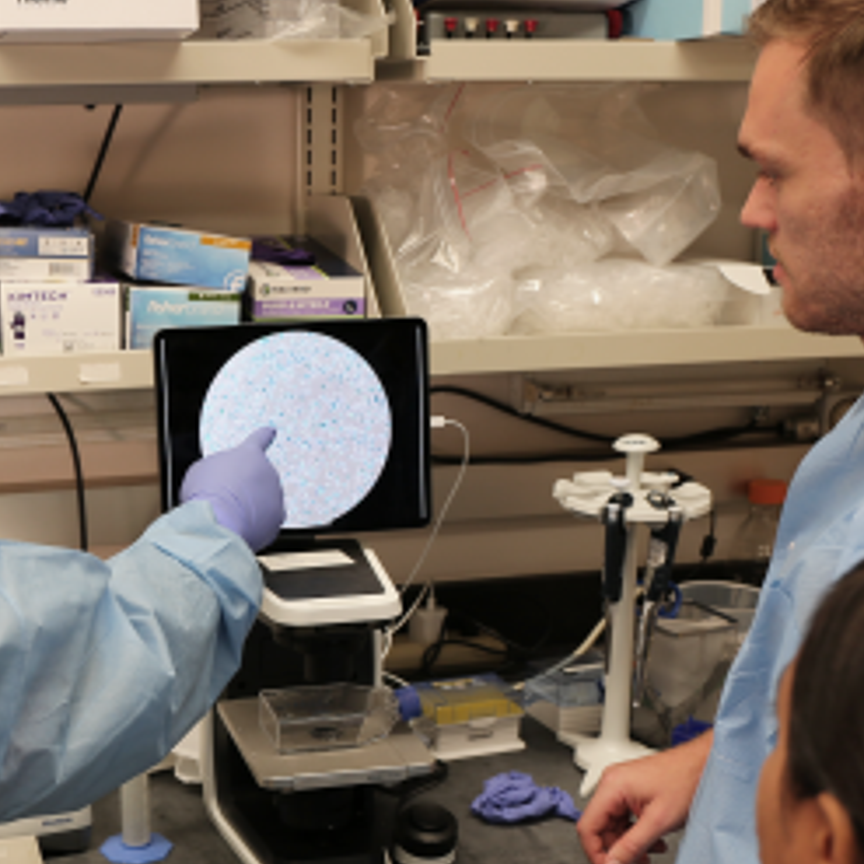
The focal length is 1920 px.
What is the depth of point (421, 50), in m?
1.839
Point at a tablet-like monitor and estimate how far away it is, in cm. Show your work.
Pixel: (309, 414)
Edge pixels: (155, 372), (428, 449)
Apparent size = √((428 - 155)² + (449 - 372)²) = 284 px
Physical size ≈ 26.0 cm
Distance = focal length × physical size / apparent size = 1920 × 26.0 / 284 = 175.8 cm
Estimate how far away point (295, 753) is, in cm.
167.6
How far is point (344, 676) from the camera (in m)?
1.718
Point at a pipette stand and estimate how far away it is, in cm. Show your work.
Pixel: (624, 582)
Edge pixels: (585, 795), (638, 438)
Apparent size = √((638 - 585)² + (795 - 438)²) = 361 px
Physical size ≈ 35.3 cm
Distance = focal length × physical size / apparent size = 1920 × 35.3 / 361 = 187.7 cm
